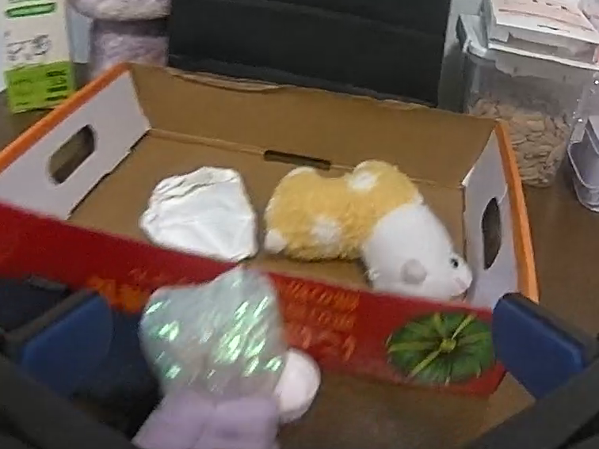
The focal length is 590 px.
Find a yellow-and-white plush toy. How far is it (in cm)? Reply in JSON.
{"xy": [369, 214], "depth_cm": 37.1}
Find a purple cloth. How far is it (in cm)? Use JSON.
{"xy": [188, 424], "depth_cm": 23.2}
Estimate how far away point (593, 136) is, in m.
0.481
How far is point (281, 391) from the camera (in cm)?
27.7
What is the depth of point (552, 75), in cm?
44.2
